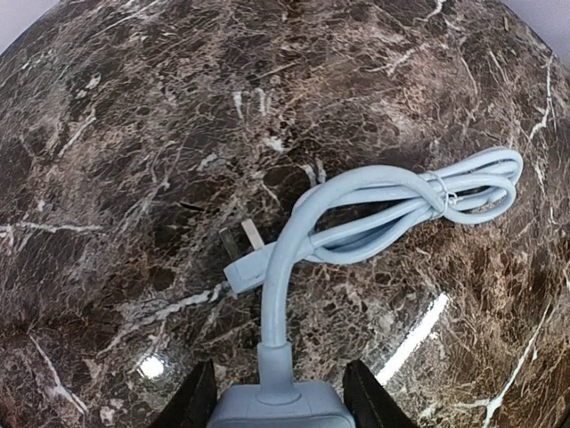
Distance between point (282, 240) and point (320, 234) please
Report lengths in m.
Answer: 0.07
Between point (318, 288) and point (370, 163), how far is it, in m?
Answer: 0.09
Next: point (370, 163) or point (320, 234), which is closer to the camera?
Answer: point (320, 234)
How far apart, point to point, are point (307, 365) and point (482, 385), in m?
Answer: 0.14
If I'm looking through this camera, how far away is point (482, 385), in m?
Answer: 0.17
